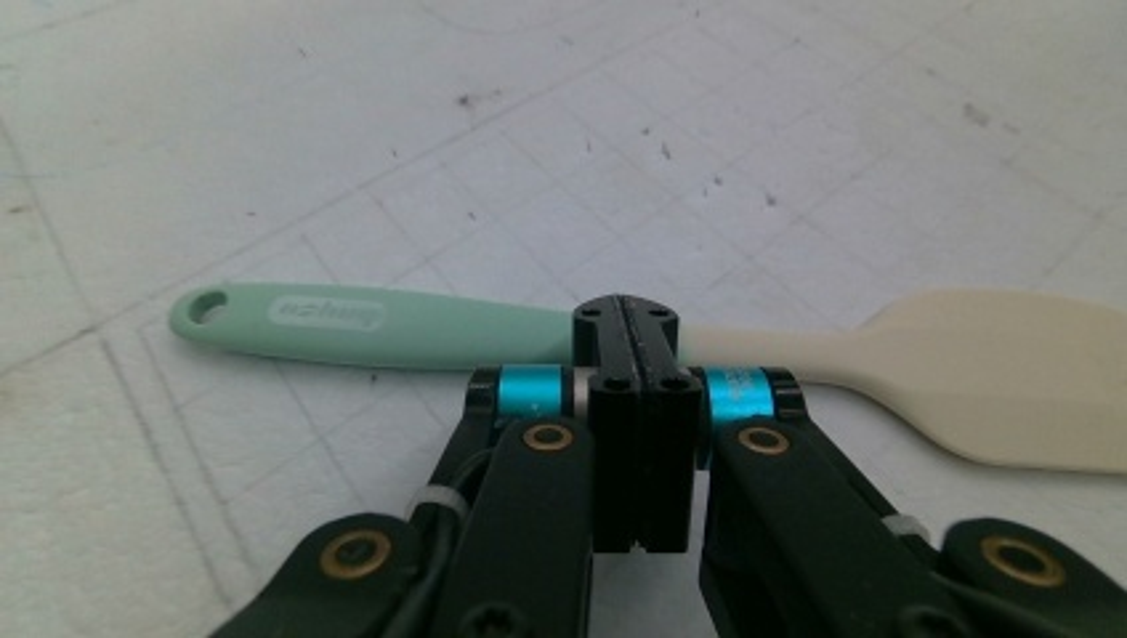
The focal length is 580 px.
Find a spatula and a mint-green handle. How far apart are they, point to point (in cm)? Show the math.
Spatula: at (995, 365), depth ≈ 12.3 cm
Mint-green handle: at (325, 325), depth ≈ 11.9 cm
Difference in the image plane ≈ 14.2 cm
Depth difference = 12.3 − 11.9 = 0.4 cm
Total distance = √(difference in the image plane² + depth difference²) = √(14.2² + 0.4²) = 14.2 cm
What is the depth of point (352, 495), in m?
0.107
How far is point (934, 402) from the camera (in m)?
0.118
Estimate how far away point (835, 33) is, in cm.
18.6
